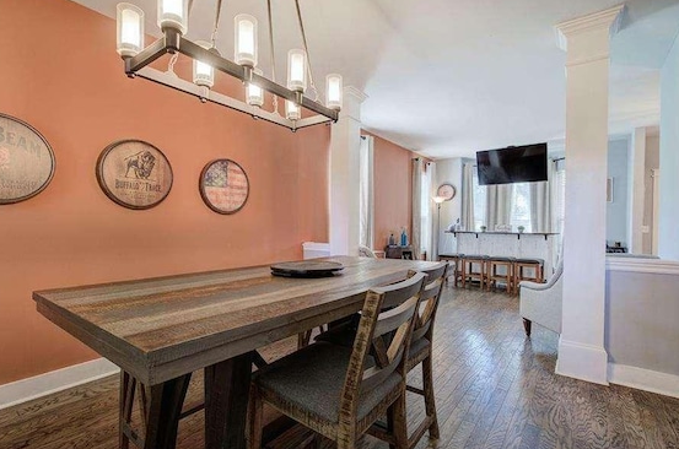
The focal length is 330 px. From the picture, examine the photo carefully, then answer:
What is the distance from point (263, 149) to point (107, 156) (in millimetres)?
1478

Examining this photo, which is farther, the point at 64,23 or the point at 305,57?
the point at 64,23

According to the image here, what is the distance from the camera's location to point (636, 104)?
428 centimetres

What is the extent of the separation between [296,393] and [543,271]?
5313mm

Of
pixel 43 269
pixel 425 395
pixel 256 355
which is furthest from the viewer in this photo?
pixel 43 269

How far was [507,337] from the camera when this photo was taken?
3239 millimetres

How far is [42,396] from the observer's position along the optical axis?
2012 millimetres

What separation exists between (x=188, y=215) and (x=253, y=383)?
200 centimetres

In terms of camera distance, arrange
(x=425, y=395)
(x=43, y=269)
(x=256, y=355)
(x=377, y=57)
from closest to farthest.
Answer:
(x=256, y=355), (x=425, y=395), (x=43, y=269), (x=377, y=57)

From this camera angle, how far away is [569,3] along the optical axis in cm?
228

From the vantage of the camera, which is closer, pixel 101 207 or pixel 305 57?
pixel 305 57

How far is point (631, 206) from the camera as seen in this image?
501cm

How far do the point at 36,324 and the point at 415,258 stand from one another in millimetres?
5662

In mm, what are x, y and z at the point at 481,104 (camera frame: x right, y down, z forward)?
(1811, -1528, 4281)

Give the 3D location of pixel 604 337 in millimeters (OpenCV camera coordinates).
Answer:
(1892, 814, 2399)

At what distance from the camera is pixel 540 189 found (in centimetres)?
698

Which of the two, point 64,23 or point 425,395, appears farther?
point 64,23

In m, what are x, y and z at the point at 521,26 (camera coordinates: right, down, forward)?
(1.37, -1.50, 2.55)

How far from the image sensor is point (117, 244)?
237 centimetres

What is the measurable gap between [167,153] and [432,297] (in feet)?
7.73

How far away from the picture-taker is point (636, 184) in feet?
16.0

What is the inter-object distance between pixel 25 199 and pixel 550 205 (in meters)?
7.95

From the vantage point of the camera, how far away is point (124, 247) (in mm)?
2404
